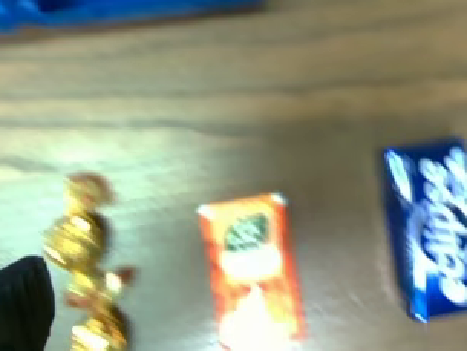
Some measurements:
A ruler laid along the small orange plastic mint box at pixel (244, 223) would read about 2.6 inches.
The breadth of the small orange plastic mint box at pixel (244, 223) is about 1.4 inches.
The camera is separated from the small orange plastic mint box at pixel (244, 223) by 8.7 inches.
